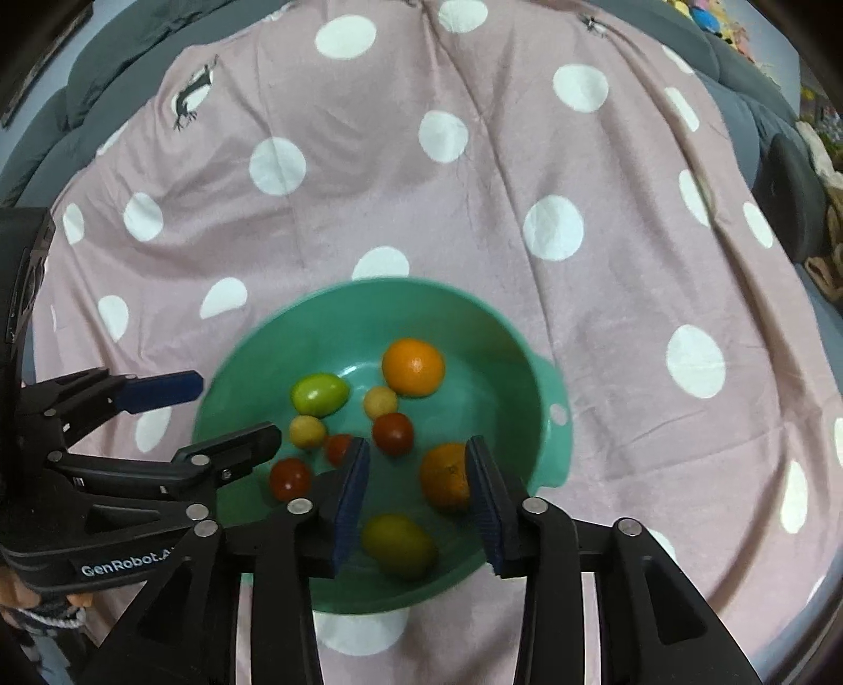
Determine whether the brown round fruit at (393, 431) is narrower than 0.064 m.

yes

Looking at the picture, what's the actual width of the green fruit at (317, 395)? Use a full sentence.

A grasp on the green fruit at (317, 395) requires a jaw opening of about 0.044 m.

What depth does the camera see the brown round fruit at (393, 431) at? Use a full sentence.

The depth of the brown round fruit at (393, 431) is 0.208 m.

